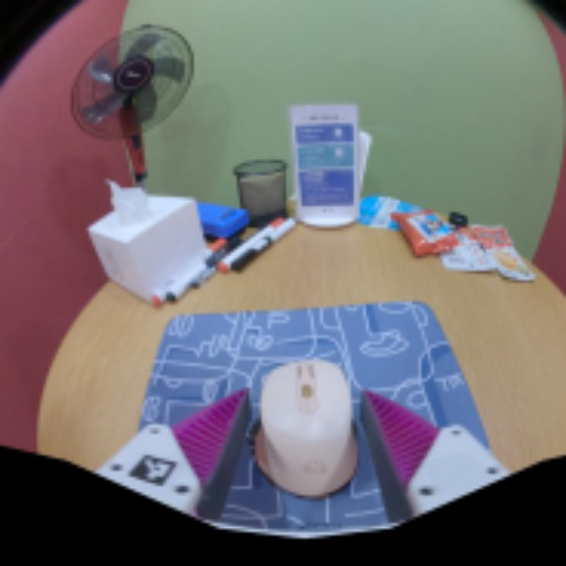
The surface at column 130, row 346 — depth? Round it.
27 centimetres
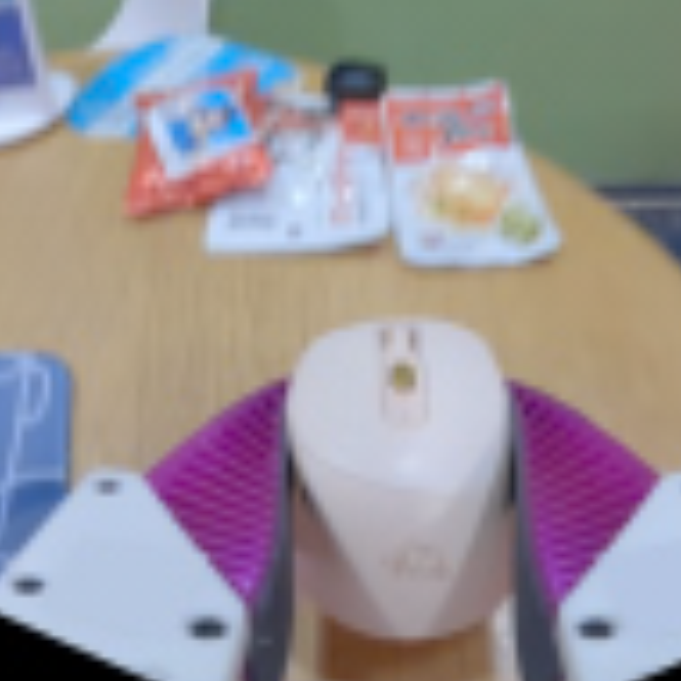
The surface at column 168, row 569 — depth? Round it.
9 centimetres
